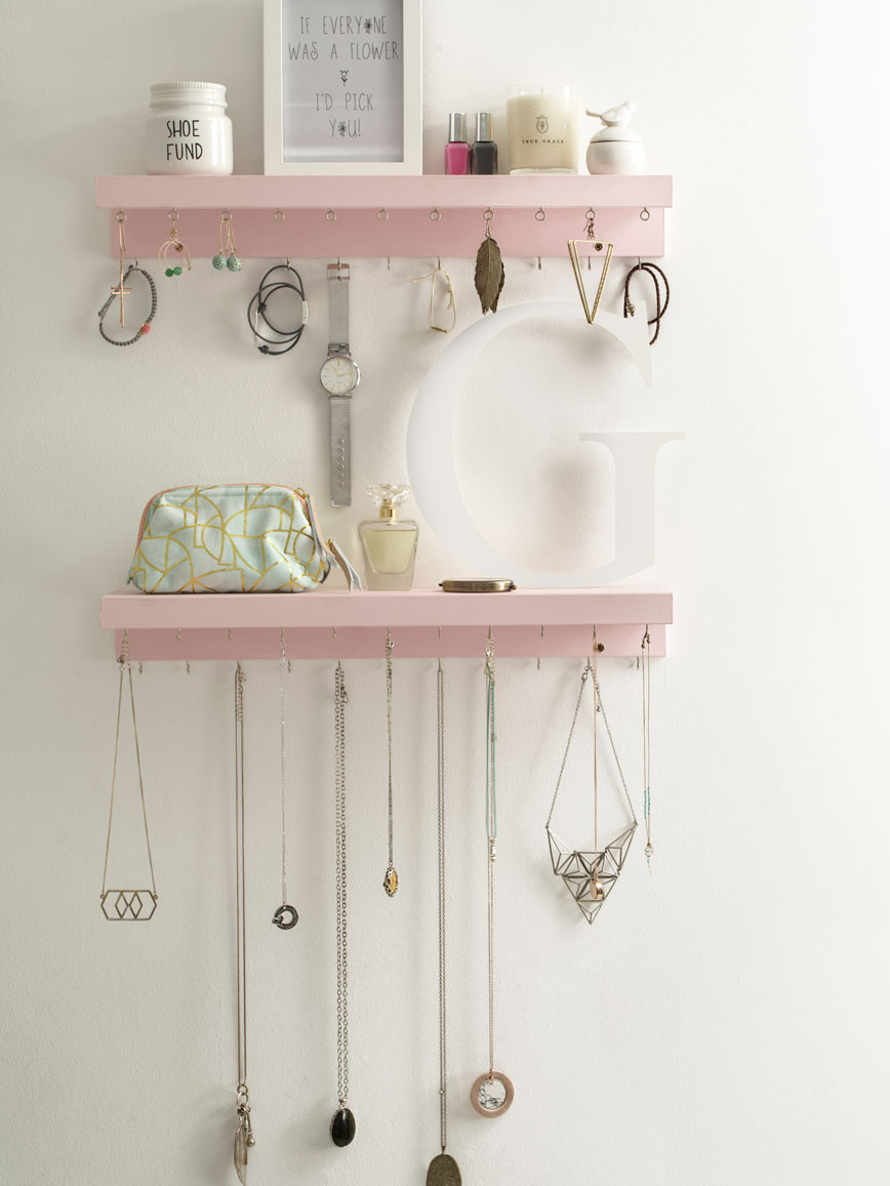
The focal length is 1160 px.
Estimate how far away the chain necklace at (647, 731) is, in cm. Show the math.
Endpoints: (644, 633), (647, 862)
True size ≈ 27.4 cm
Size in pixels = √((647 − 644)² + (862 − 633)²) = 229 px
Depth = focal length × true size / size in pixels = 1160 × 27.4 / 229 = 138.8 cm
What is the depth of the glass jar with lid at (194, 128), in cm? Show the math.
Endpoints: (189, 81), (189, 174)
True size ≈ 10.1 cm
Size in pixels = 174 − 81 = 93 px
Depth = focal length × true size / size in pixels = 1160 × 10.1 / 93 = 126.0 cm
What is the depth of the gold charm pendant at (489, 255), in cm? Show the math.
Endpoints: (489, 209), (489, 312)
True size ≈ 11.3 cm
Size in pixels = 312 − 209 = 103 px
Depth = focal length × true size / size in pixels = 1160 × 11.3 / 103 = 127.3 cm
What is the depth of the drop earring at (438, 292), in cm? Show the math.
Endpoints: (430, 271), (450, 332)
True size ≈ 7.4 cm
Size in pixels = √((450 − 430)² + (332 − 271)²) = 64 px
Depth = focal length × true size / size in pixels = 1160 × 7.4 / 64 = 134.1 cm
